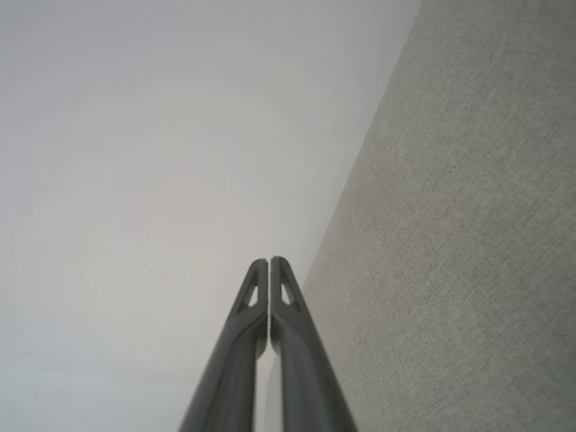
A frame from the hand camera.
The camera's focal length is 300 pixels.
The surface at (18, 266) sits 21.3 inches from the camera.
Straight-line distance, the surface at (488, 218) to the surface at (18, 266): 29.6 inches.
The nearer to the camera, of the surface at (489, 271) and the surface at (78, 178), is the surface at (489, 271).
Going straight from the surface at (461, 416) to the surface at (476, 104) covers 7.5 inches.
